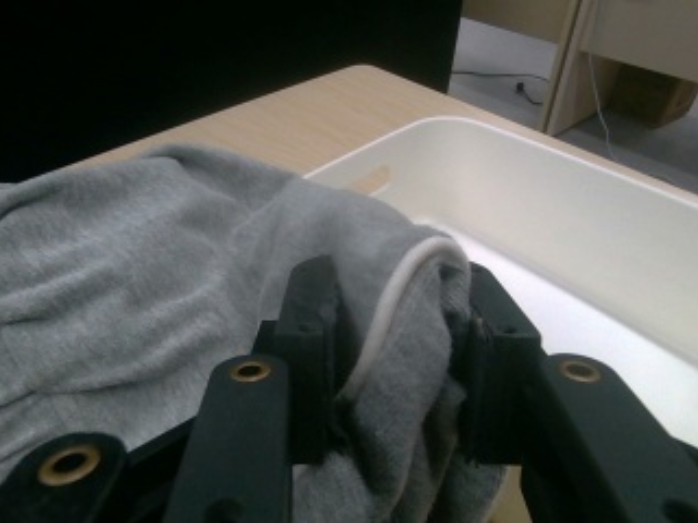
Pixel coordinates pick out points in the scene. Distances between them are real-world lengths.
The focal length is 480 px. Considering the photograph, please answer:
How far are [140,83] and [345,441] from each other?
2.917ft

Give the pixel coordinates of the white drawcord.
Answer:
[393,295]

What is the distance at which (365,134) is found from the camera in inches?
21.04

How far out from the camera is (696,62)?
1.368 metres

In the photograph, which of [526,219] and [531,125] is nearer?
[526,219]

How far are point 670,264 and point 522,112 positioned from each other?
1.868m

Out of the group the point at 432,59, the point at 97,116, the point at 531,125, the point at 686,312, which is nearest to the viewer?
the point at 686,312

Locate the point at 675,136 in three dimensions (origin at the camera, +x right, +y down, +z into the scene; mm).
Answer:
(1206, -465, 1759)

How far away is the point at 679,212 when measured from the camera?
0.285 meters

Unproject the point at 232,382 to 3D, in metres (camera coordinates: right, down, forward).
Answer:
(-0.016, 0.017, 0.065)

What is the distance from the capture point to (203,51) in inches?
34.47

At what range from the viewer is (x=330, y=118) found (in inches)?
22.11

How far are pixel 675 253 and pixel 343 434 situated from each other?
296mm

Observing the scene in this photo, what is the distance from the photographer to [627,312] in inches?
12.97

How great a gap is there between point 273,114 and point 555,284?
1.252 feet

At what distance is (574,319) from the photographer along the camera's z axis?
33.6 cm

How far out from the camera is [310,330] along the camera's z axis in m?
0.075

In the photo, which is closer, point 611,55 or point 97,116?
point 97,116

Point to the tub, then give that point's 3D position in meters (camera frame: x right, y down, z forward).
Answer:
[579, 219], at (0.162, -0.030, 0.335)
